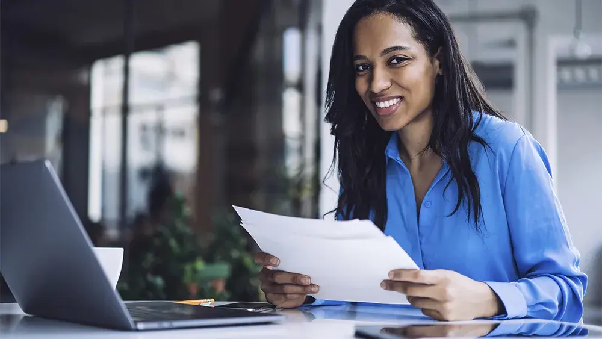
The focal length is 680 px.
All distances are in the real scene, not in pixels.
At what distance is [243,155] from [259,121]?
1.01 ft

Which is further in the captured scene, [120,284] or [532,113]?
[532,113]

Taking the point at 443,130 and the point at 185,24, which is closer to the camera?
the point at 443,130

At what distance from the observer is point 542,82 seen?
5059 millimetres

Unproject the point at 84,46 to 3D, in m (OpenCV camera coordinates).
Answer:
(-1.33, -0.76, 4.20)

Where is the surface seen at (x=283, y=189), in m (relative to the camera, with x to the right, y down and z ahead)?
(-0.12, 0.14, 4.58)

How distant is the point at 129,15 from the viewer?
4.43 meters

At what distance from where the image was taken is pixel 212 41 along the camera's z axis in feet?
16.7

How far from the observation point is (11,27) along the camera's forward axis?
396 cm

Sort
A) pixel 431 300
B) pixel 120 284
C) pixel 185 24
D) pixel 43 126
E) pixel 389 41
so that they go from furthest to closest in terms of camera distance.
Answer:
pixel 185 24 → pixel 43 126 → pixel 120 284 → pixel 389 41 → pixel 431 300

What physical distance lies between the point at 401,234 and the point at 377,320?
19.1 inches

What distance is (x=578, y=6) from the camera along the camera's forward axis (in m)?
5.20

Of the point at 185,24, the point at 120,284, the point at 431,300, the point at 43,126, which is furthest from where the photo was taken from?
the point at 185,24

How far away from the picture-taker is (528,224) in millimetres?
1272

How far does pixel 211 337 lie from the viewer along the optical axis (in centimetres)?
80

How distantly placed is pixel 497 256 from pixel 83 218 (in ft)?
10.3

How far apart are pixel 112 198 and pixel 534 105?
121 inches

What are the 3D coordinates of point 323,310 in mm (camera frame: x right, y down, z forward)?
(40, 247, 1194)

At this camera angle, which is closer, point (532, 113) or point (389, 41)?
point (389, 41)

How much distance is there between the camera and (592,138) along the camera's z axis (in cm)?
530

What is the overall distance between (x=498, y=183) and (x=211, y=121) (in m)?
3.85

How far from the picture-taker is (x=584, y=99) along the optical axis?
17.8 feet

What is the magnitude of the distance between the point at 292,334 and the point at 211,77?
14.4 ft
